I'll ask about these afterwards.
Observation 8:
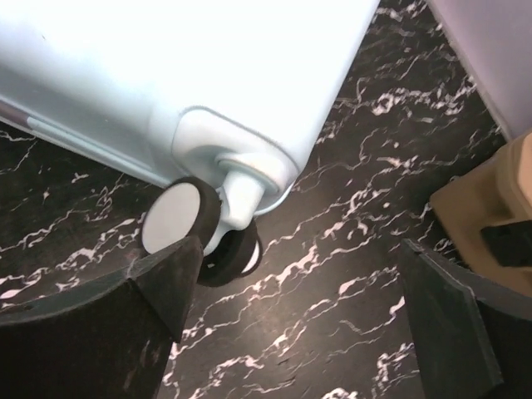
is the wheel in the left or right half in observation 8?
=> left
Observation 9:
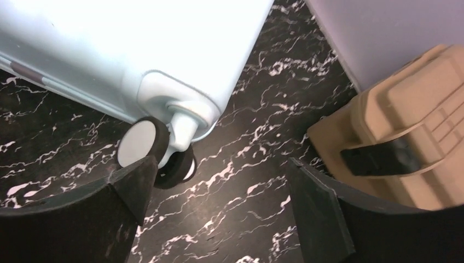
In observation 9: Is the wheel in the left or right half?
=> left
